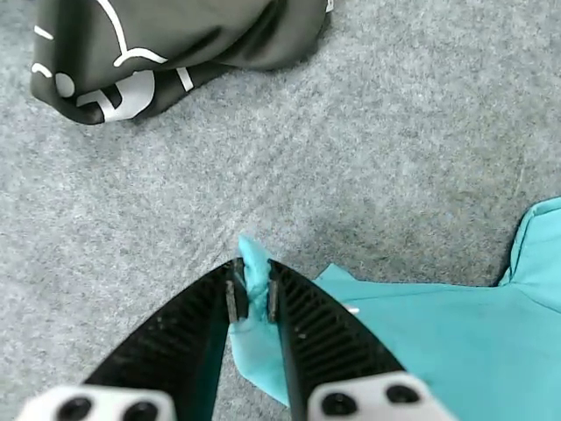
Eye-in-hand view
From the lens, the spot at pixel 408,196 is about 9 inches away.
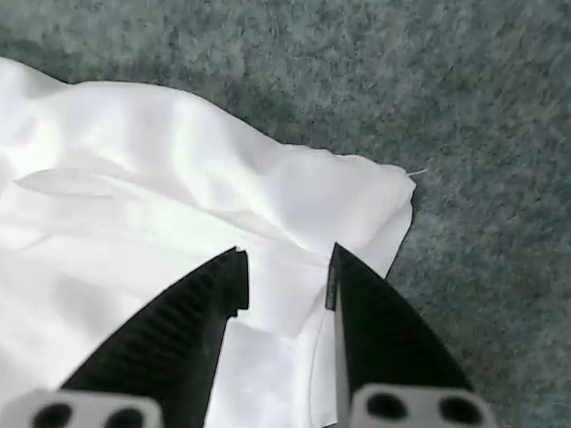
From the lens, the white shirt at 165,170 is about 6 inches away.
